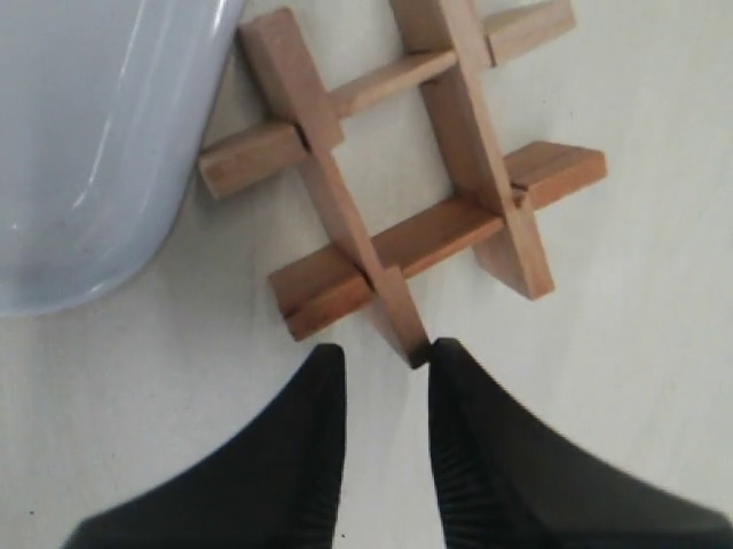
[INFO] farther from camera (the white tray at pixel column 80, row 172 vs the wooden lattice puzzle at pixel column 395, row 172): wooden lattice puzzle
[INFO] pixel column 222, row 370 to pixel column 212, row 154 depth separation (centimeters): 2.8
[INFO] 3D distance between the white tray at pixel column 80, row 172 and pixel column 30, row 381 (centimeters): 4.8
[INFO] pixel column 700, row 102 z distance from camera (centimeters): 15.5
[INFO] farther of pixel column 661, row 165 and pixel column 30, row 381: pixel column 661, row 165
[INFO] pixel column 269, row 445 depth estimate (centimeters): 7.6
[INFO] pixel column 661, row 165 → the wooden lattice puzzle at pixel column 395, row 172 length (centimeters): 7.8
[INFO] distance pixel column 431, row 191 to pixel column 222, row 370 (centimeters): 6.7
